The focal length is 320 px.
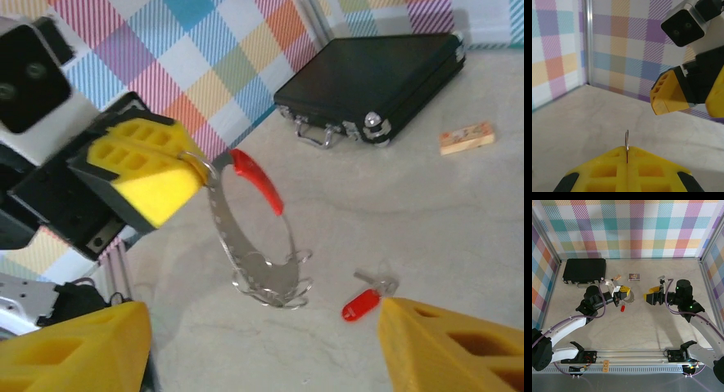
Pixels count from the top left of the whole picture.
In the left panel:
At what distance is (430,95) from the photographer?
49.9 cm

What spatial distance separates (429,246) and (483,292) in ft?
0.234

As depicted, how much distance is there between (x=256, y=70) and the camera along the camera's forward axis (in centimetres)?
79.7

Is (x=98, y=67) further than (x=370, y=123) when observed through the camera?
Yes

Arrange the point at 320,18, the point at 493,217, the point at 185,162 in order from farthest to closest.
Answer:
the point at 320,18, the point at 493,217, the point at 185,162

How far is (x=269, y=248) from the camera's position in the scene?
495 mm

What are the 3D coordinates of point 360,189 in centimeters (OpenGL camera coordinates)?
(15.0, 1.1, -47.1)

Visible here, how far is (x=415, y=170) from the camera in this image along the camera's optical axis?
0.440 metres

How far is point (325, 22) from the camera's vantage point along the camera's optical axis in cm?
80.7

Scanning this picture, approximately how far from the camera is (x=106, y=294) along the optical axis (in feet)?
2.186

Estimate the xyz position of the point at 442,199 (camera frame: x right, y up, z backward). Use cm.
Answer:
(22.5, -0.3, -39.0)

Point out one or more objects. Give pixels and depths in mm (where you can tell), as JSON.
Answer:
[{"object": "keyring", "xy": [246, 237]}, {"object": "keys", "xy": [360, 306], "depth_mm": 354}]

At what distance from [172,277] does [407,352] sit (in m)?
0.550

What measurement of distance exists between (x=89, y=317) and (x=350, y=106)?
0.491 m

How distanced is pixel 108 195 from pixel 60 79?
2.71 inches

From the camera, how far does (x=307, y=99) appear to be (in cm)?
59.3

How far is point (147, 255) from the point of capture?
0.675 meters

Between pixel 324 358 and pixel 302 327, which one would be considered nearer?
pixel 324 358
